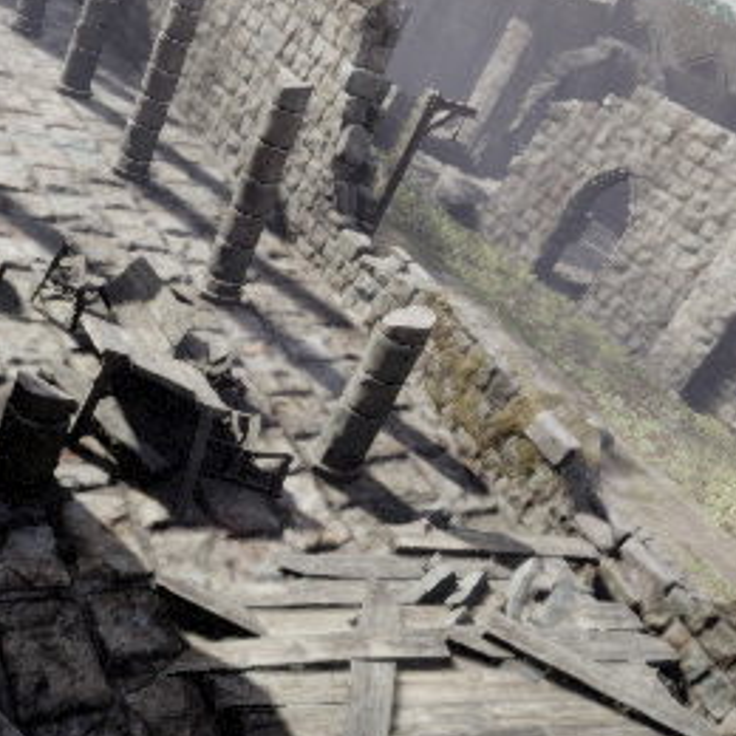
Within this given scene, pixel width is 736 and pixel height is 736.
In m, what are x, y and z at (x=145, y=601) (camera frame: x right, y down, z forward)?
(-1.97, 2.04, 7.86)

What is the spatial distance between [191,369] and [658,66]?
30.8 meters

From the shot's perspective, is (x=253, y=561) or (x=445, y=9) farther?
(x=445, y=9)

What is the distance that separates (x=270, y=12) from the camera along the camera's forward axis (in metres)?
16.6

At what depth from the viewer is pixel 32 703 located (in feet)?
21.5

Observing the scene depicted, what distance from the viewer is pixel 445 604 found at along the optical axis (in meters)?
9.04

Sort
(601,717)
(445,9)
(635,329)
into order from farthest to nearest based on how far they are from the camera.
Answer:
(445,9) → (635,329) → (601,717)

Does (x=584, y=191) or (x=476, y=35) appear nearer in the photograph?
(x=584, y=191)

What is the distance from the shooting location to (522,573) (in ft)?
31.6

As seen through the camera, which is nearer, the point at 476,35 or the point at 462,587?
the point at 462,587

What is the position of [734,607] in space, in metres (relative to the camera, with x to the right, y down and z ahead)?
(3.67, 2.41, 9.64)

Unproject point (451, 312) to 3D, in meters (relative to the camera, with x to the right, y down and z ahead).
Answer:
(1.13, -0.79, 12.89)

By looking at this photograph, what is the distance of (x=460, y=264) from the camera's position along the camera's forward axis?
80.6 ft

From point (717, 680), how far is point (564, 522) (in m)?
2.38

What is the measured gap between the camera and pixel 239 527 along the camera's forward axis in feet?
30.4

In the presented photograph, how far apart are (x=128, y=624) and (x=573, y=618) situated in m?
4.38

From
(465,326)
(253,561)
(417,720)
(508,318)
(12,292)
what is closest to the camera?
(417,720)

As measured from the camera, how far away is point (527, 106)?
3550 cm

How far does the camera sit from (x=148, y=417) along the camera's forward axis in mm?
10097

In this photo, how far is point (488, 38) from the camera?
47.2 metres

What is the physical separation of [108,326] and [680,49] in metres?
41.8

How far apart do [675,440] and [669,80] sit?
76.6 ft

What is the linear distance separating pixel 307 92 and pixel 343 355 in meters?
3.82
